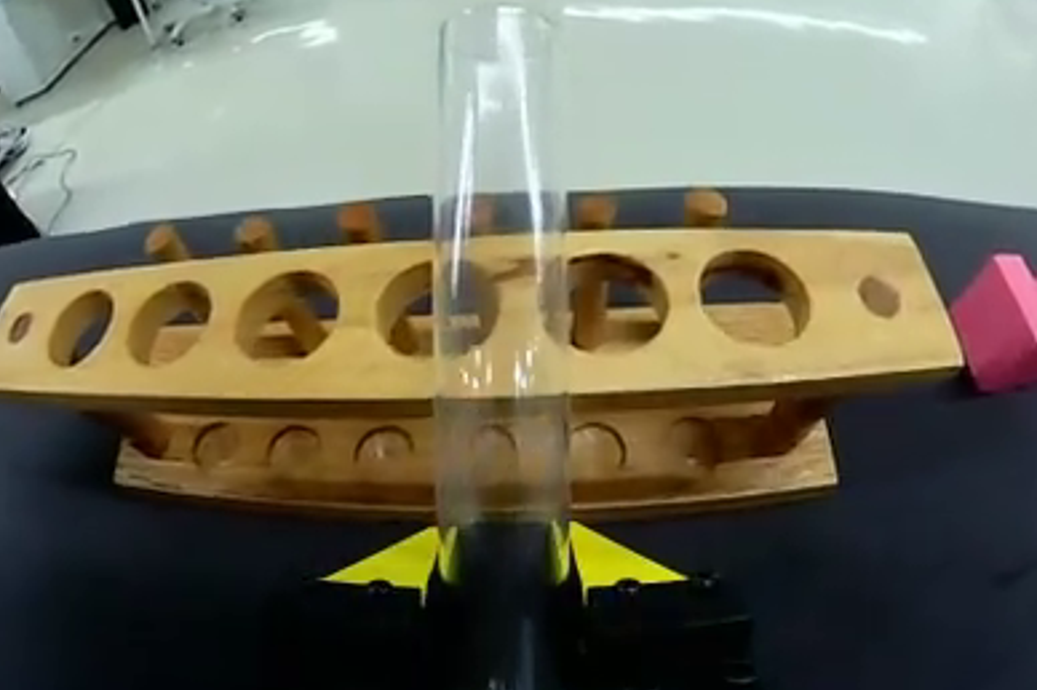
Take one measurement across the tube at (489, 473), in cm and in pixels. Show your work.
True size ≈ 2.2 cm
Edges: (436, 473), (567, 473)
Size in the image = 567 - 436 = 131 px
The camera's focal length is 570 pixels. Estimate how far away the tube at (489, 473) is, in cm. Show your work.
Distance from the camera = focal length * true size / size in the image = 570 * 2.2 / 131 = 9.6 cm
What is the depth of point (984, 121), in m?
1.593
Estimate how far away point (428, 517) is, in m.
0.158
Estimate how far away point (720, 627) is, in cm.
7.3
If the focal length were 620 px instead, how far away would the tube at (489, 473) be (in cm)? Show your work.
Distance from the camera = focal length * true size / size in the image = 620 * 2.2 / 131 = 10.4 cm
